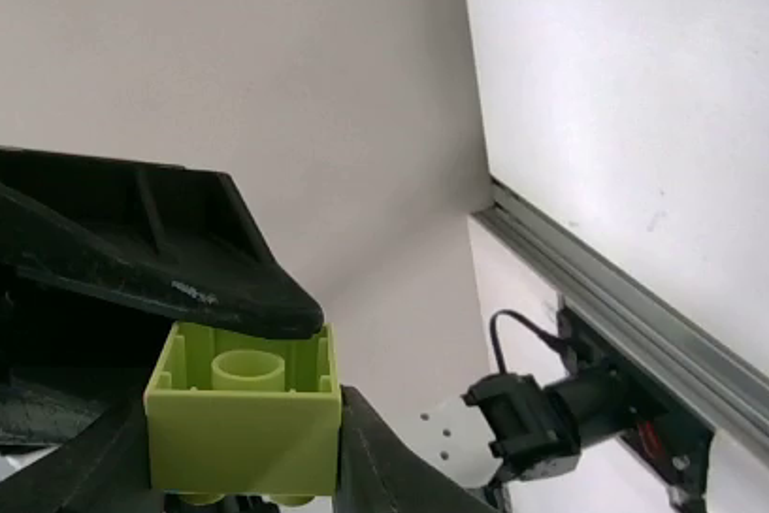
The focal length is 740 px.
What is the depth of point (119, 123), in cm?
72.3
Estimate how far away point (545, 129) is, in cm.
62.5
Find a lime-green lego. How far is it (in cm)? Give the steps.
Position in the image: (244, 402)
Edge pixels: (146, 413), (340, 413)
Apparent size = 340 - 146 = 194 px
Real size ≈ 3.3 cm
Depth = focal length × real size / apparent size = 740 × 3.3 / 194 = 12.6 cm
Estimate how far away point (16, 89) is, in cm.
68.6
